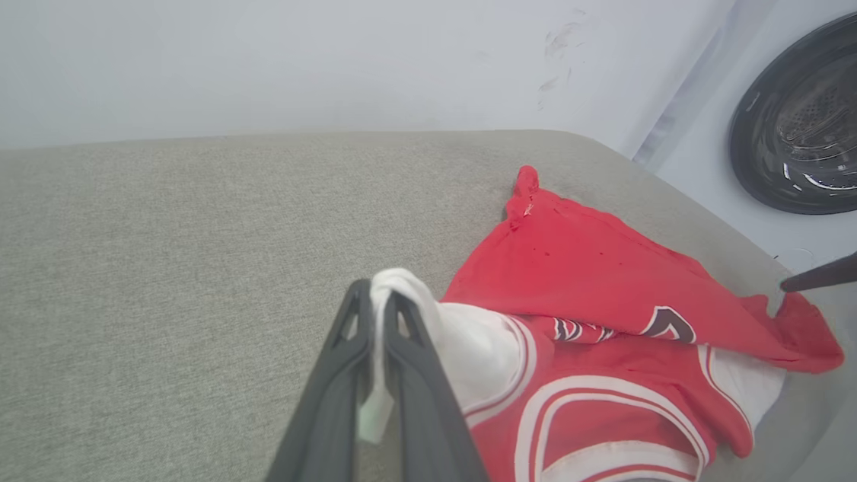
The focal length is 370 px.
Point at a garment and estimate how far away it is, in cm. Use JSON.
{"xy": [615, 364], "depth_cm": 26.8}
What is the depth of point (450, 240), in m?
0.330
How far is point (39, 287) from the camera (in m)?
0.223
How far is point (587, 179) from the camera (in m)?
0.494
